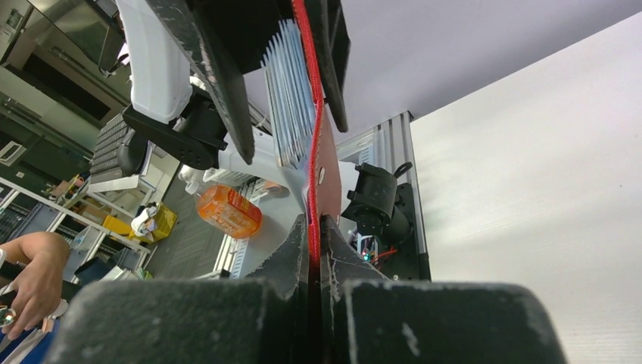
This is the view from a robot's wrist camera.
[request] Looking at this photo, what's the depth of the spot at pixel (435, 275)? Reply in plain English.
[reply] The range from the camera to the spot at pixel (435, 275) is 47.8 centimeters.
[request] Looking at this photo, what's the depth of the spot at pixel (539, 268)? Reply in plain English.
[reply] The range from the camera to the spot at pixel (539, 268) is 39.8 centimeters.
[request] Looking at this photo, what's the depth of the spot at pixel (204, 252)? Reply in plain English.
[reply] The range from the camera to the spot at pixel (204, 252) is 267.3 centimeters.
[request] Looking at this photo, what's the depth of the spot at pixel (136, 262)? Reply in plain English.
[reply] The range from the camera to the spot at pixel (136, 262) is 333.0 centimeters.
